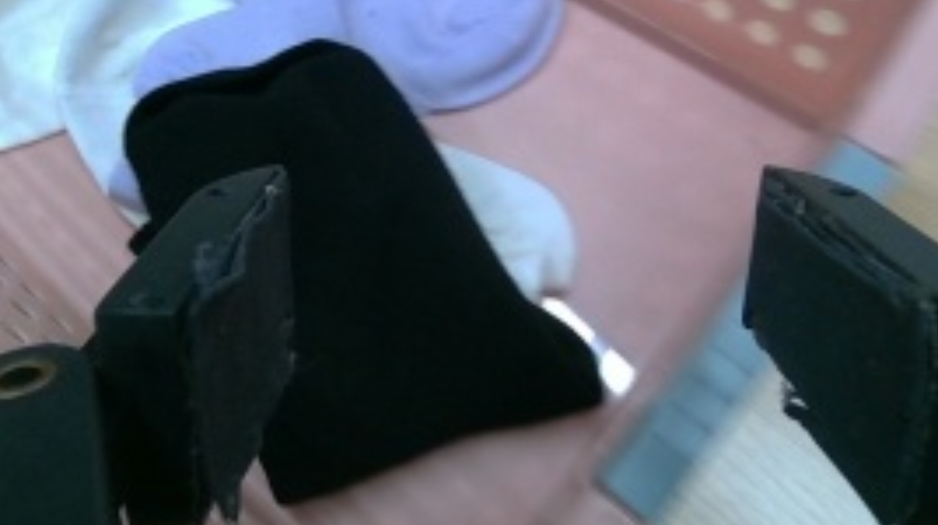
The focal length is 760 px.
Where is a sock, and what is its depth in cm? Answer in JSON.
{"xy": [435, 358], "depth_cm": 20.0}
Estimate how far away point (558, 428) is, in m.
0.205
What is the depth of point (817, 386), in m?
0.083
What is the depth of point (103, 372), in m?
0.067
